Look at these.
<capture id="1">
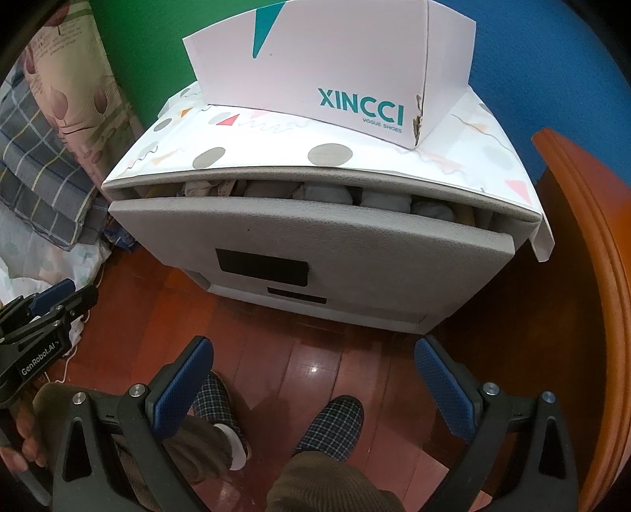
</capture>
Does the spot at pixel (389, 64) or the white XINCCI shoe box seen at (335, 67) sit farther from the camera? white XINCCI shoe box seen at (335, 67)
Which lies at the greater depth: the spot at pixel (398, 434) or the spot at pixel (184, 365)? spot at pixel (398, 434)
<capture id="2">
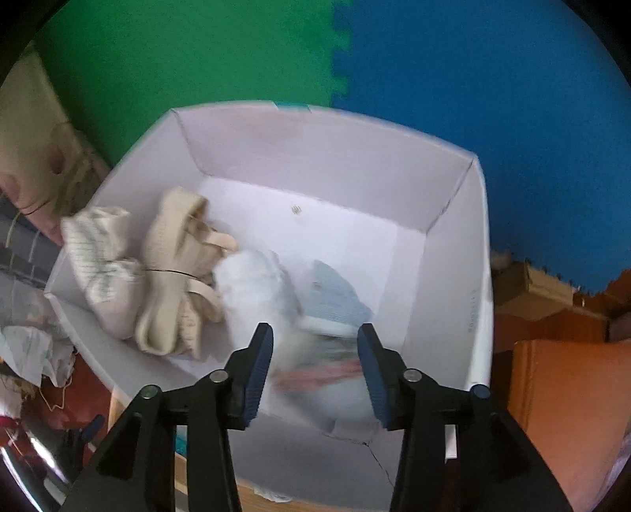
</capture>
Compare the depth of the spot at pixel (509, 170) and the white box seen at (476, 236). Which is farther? spot at pixel (509, 170)
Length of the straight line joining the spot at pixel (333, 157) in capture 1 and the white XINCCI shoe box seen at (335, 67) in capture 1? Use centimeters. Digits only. 7.2
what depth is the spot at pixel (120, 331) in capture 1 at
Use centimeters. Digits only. 60.5
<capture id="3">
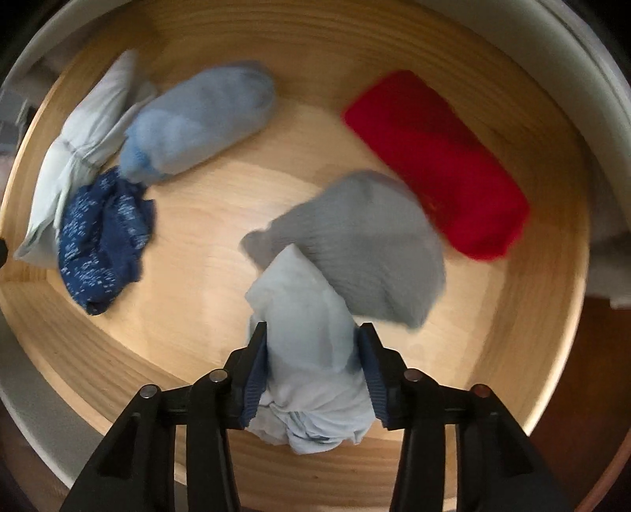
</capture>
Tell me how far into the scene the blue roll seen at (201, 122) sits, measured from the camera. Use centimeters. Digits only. 9.4
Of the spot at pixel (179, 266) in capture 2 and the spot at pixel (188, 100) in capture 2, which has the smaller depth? spot at pixel (179, 266) in capture 2
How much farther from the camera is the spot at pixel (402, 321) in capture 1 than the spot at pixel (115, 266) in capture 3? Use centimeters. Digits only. 29.7
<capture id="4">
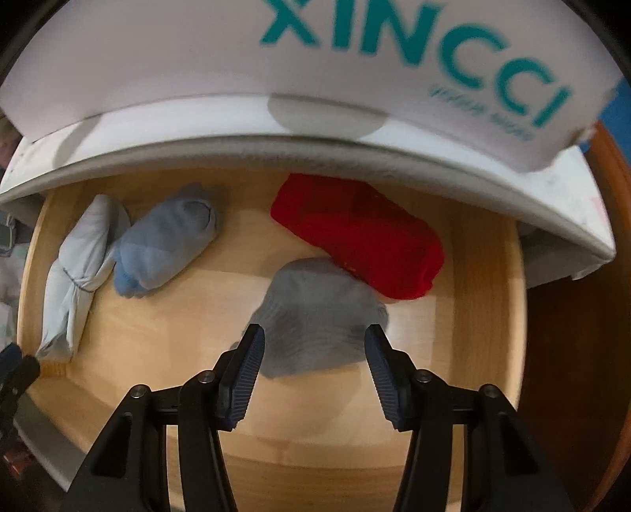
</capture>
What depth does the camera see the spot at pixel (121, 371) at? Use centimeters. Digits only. 15.2
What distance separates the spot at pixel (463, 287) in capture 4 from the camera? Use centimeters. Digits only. 17.0
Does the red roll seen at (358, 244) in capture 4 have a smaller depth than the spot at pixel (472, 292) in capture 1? yes
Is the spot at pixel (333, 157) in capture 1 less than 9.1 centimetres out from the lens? no
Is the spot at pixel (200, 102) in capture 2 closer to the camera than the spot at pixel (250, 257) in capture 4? no
